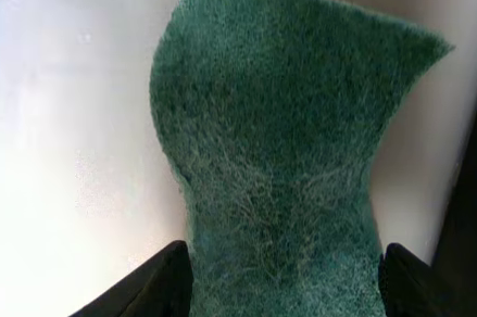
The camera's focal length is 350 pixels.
Distance from the jaw tips to the green scouring sponge seen at column 284, row 136 along the approach axis? Tell me briefly.
Answer:
About 0.6 cm, forward only.
For alignment with the green scouring sponge seen at column 284, row 136, how should the TCP move sideways and vertically in the tool frame? Tell me briefly.
Answer:
About 0.0 cm to the right and 3.4 cm up.
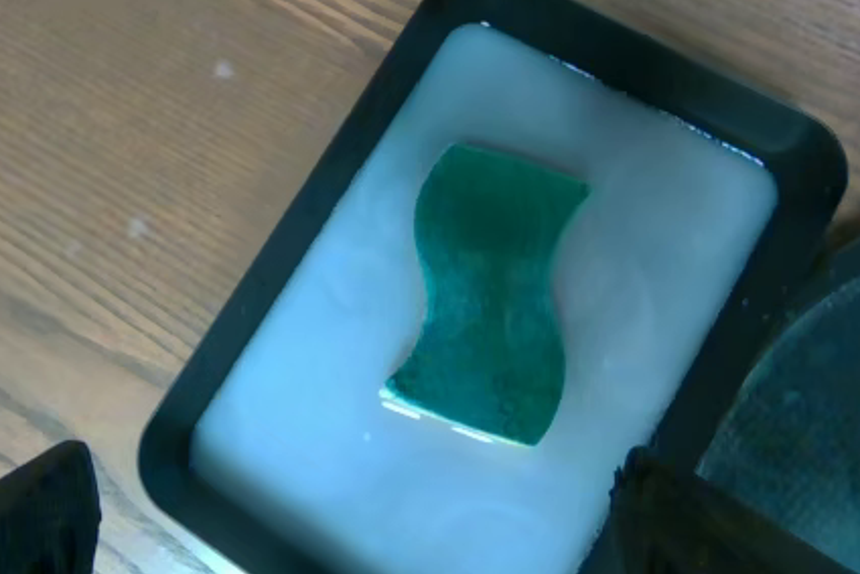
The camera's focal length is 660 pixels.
Distance from the jaw tips to the sponge along the approach axis? Tell me briefly.
Answer:
About 16.3 cm, forward only.
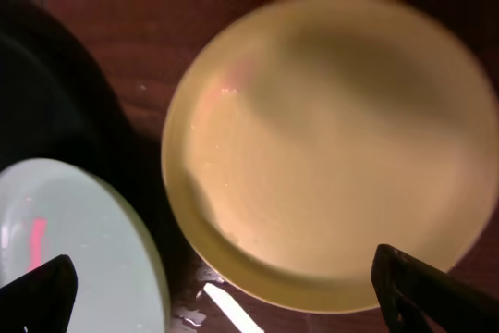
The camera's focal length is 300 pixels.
Distance from the jaw tips to the yellow plate seen at column 338, row 157 along the approach axis? Tell me briefly.
Answer:
About 10.0 cm, forward only.
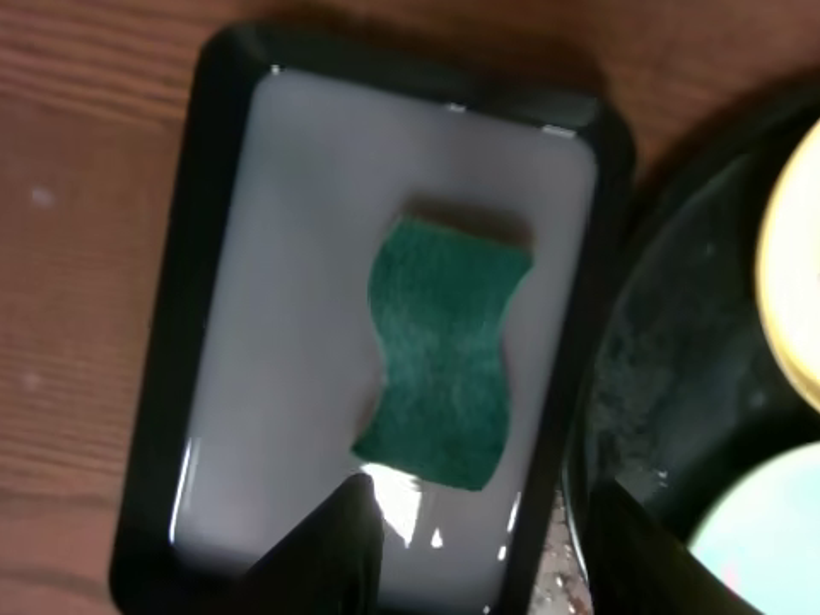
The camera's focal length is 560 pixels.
Distance from the jaw tips to the green sponge along the approach axis? Tell me briefly.
Answer:
About 14.4 cm, forward only.
